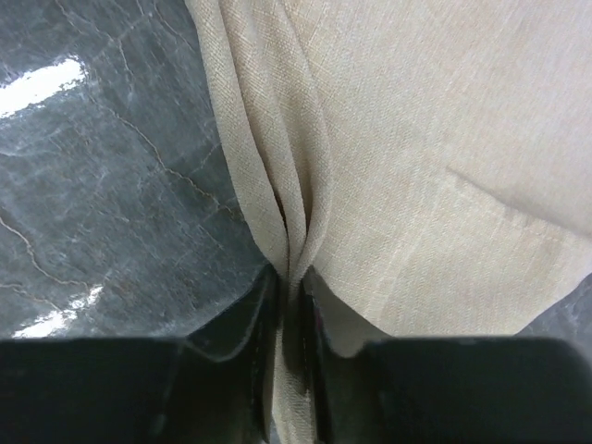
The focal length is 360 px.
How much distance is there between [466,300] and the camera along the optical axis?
18.5 cm

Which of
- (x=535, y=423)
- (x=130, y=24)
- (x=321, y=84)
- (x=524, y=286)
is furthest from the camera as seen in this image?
(x=524, y=286)

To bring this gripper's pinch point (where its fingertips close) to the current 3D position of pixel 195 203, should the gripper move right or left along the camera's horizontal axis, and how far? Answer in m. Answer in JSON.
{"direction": "left", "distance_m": 0.035}

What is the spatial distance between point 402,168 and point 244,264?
82 mm

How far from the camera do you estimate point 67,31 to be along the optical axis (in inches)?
4.39

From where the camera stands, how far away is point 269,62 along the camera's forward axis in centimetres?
12.9

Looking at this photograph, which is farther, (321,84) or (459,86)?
(459,86)

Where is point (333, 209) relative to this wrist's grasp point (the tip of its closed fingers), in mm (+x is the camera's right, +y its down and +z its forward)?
(18, -26, 4)

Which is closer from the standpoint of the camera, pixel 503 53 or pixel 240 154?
pixel 240 154

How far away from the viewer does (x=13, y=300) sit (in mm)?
119

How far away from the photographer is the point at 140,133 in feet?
0.41

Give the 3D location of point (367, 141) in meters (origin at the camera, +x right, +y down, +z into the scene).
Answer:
(0.031, -0.035, 0.154)

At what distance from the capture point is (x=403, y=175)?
16.4 centimetres

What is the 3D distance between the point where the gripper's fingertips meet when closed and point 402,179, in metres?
0.07

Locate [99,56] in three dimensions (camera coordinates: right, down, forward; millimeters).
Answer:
(-63, -54, 116)

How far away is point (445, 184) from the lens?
0.571ft

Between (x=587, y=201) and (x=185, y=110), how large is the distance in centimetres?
25.5

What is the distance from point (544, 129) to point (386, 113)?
11.2 centimetres

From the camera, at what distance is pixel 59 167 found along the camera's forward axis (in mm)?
117

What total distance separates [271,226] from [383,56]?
85 millimetres

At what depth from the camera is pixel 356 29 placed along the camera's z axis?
0.14m

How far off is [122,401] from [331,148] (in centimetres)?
12.9

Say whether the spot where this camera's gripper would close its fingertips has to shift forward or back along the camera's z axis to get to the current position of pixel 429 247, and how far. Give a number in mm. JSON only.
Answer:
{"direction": "forward", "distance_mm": 28}

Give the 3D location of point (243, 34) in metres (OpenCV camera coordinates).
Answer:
(-0.017, -0.063, 0.121)

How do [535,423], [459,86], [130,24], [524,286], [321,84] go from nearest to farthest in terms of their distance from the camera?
[535,423] → [130,24] → [321,84] → [459,86] → [524,286]
